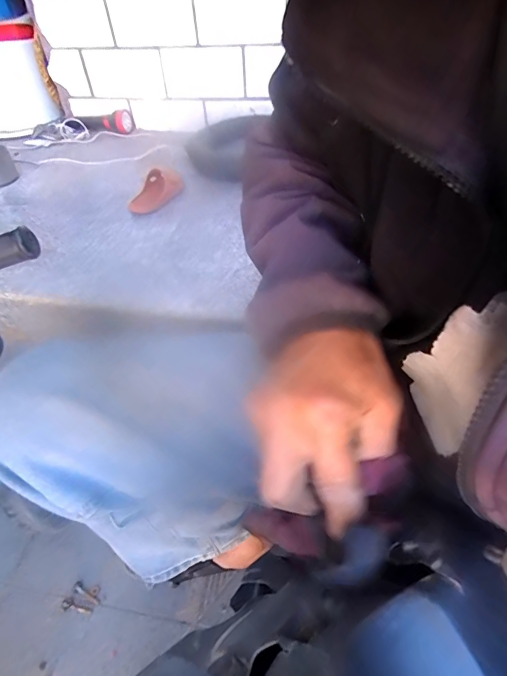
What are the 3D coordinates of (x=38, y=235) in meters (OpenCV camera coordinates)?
(-0.551, -0.263, 0.990)

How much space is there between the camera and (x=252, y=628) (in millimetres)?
219

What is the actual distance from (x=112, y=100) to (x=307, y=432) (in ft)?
5.521

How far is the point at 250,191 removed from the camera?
336mm

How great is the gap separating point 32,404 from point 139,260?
2.301 feet

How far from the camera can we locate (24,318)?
909 millimetres

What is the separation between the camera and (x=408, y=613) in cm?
15.9

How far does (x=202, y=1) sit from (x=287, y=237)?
1.320 metres

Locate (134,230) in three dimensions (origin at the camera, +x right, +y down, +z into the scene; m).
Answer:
(-0.315, -0.285, 1.022)

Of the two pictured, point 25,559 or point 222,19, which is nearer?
point 25,559

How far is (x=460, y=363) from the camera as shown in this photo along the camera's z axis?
19.1 centimetres

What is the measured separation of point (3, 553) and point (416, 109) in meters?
0.782

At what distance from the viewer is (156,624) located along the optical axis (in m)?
0.555

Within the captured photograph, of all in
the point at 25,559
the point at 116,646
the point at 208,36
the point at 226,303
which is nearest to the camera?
the point at 116,646

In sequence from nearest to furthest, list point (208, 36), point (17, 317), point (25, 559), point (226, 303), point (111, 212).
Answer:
point (25, 559) → point (226, 303) → point (17, 317) → point (111, 212) → point (208, 36)

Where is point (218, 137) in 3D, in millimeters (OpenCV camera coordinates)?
(-122, -691, 1326)

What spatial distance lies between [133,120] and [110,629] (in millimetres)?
1598

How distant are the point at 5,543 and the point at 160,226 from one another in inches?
30.27

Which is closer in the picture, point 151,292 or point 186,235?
point 151,292

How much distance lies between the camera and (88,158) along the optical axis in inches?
55.26

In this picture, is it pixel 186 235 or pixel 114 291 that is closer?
pixel 114 291

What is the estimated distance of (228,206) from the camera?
1.101 meters

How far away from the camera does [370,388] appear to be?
212 millimetres
